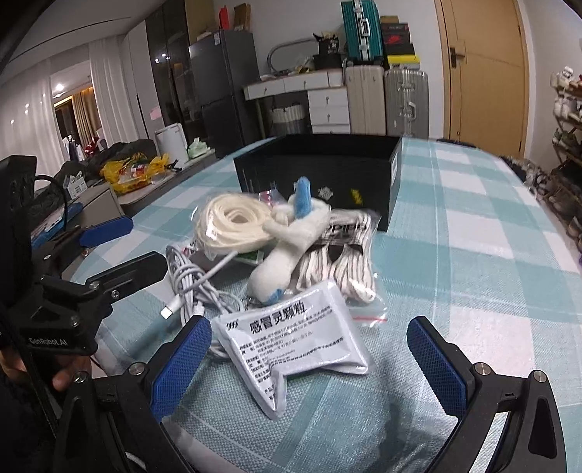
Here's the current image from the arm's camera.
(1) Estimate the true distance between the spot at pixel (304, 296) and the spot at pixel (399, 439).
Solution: Straight line: 10.3 cm.
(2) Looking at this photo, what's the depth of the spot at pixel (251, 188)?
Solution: 27.9 cm, roughly.
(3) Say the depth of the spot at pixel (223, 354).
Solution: That's 13.1 cm.
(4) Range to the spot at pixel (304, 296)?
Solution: Its depth is about 14.1 cm.
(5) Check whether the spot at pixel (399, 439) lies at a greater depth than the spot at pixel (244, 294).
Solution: no
